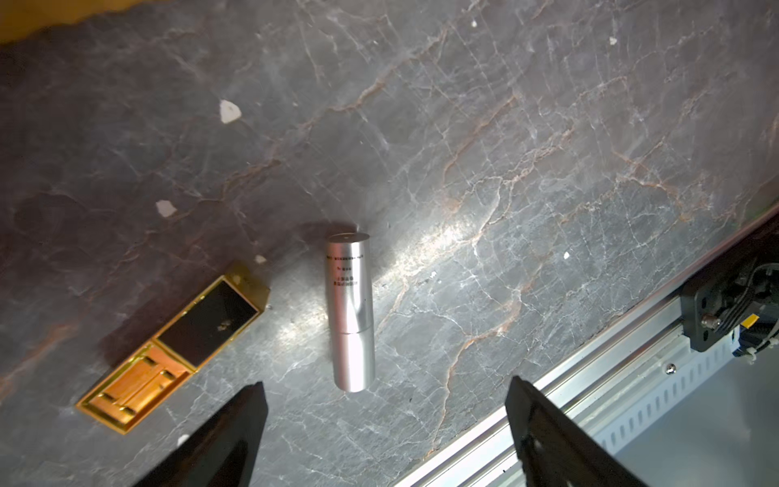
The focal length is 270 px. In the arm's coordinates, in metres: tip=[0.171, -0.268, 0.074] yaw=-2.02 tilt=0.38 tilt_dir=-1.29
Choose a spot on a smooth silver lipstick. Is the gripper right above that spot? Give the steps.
Smooth silver lipstick: at (349, 311)
Spot straight below the gripper: (360, 326)
Error right in the picture ~ -0.005 m
Error up in the picture ~ 0.008 m
Picture right, in the arm's axes = (cos(yaw), sin(yaw)) = (cos(-2.02), sin(-2.02)) = (-0.434, -0.901)
Picture up, in the arm's axes = (-sin(yaw), cos(yaw)) = (0.901, -0.434)
Move = error right * picture right + error up * picture up = -0.005 * (-0.434, -0.901) + 0.008 * (0.901, -0.434) = (0.009, 0.001) m
Goal = tip + move = (0.171, -0.268) + (0.009, 0.001) = (0.180, -0.267) m
Length of the move = sqrt(0.009**2 + 0.001**2) = 0.009 m
Lined up (within 0.02 m)? 0.009 < 0.02, so yes
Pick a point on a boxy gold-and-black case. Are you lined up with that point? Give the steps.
Boxy gold-and-black case: at (177, 345)
Spot straight below the gripper: (360, 326)
Error right in the picture ~ -0.077 m
Error up in the picture ~ 0.006 m (as if seen from straight overhead; perspective puts the point's pixel below the landing spot)
Picture right, in the arm's axes = (cos(yaw), sin(yaw)) = (cos(-2.02), sin(-2.02)) = (-0.434, -0.901)
Picture up, in the arm's axes = (-sin(yaw), cos(yaw)) = (0.901, -0.434)
Move = error right * picture right + error up * picture up = -0.077 * (-0.434, -0.901) + 0.006 * (0.901, -0.434) = (0.039, 0.067) m
Goal = tip + move = (0.171, -0.268) + (0.039, 0.067) = (0.210, -0.201) m
Length of the move = sqrt(0.039**2 + 0.067**2) = 0.078 m
Lined up (within 0.02 m)? 0.078 >= 0.02, so no
